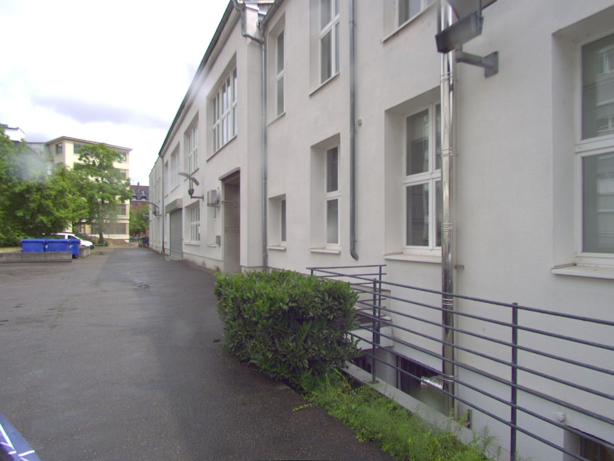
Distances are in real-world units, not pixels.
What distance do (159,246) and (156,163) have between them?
8.20m

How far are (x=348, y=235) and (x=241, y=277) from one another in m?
5.47

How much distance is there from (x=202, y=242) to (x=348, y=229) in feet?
37.9

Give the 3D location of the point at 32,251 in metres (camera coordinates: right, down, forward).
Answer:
(-14.20, 1.07, 19.48)

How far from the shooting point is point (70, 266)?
60.6ft

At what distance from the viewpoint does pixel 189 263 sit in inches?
739

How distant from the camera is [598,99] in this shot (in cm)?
445

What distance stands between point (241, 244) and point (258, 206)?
1.36 metres

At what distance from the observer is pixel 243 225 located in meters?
11.9

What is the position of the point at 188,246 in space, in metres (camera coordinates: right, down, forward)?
(-6.63, 0.87, 21.28)

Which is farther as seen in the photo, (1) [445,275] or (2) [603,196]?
(1) [445,275]

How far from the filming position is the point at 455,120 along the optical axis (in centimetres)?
506

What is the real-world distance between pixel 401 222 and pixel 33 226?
34138mm

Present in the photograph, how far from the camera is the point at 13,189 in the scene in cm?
2561

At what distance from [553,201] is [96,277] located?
14126mm

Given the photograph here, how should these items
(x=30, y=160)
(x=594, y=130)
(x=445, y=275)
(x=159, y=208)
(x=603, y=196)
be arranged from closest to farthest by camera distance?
(x=594, y=130) < (x=603, y=196) < (x=445, y=275) < (x=30, y=160) < (x=159, y=208)

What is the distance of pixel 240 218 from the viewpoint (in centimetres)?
1208

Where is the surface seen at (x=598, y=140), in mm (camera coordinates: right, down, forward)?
(3049, -919, 4068)

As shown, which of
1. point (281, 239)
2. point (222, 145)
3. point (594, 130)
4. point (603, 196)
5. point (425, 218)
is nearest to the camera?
point (594, 130)

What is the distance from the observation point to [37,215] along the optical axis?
2757 cm

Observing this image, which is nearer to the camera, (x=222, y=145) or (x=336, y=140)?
(x=336, y=140)

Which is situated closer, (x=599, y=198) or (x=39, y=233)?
(x=599, y=198)

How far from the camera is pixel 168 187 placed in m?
29.6
